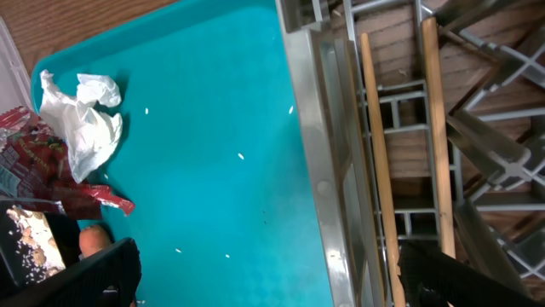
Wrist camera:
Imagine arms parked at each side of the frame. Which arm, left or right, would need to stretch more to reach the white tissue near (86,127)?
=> Right.
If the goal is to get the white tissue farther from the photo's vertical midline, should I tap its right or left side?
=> Right.
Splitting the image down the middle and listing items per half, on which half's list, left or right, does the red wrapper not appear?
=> Right.
